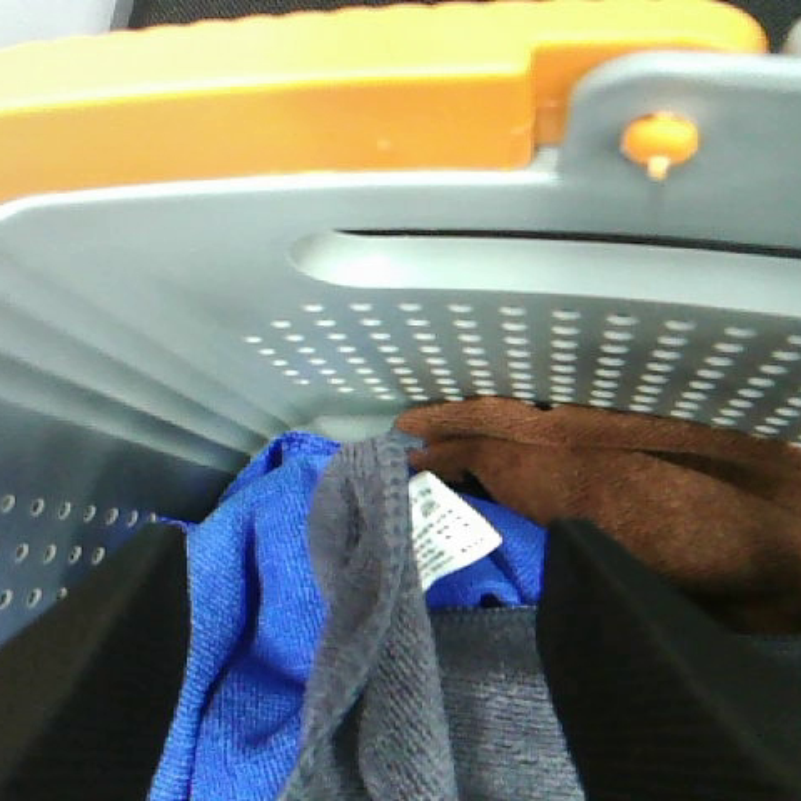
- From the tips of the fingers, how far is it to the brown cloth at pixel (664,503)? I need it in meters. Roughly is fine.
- 0.11 m
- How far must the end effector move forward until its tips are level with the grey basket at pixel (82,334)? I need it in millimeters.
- 56 mm
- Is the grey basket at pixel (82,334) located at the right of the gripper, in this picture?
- no
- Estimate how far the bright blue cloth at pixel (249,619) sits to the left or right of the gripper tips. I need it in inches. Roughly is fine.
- left 1 in
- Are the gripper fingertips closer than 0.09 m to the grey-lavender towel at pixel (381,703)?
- yes
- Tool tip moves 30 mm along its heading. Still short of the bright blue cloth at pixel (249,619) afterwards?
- yes
